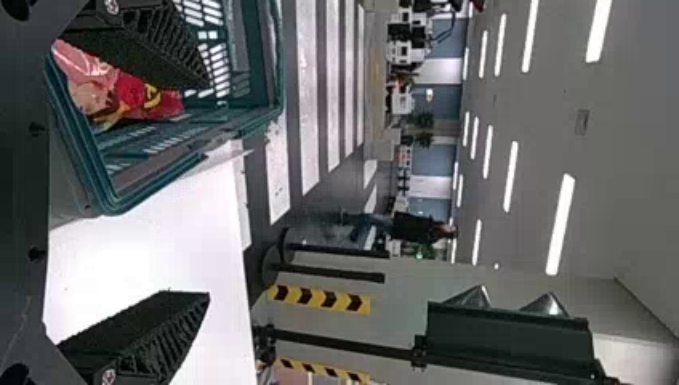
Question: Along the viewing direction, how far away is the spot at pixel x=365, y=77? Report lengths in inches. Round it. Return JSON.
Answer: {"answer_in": 249}

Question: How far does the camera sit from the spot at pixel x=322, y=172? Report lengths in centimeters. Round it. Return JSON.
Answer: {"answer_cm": 398}

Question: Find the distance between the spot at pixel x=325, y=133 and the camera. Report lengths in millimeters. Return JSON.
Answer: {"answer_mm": 3975}

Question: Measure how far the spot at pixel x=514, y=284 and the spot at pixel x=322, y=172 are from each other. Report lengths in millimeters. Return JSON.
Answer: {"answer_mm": 2229}

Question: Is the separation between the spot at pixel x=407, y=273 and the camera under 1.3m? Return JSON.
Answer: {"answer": false}

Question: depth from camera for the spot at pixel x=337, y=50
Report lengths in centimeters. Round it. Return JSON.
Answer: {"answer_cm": 419}

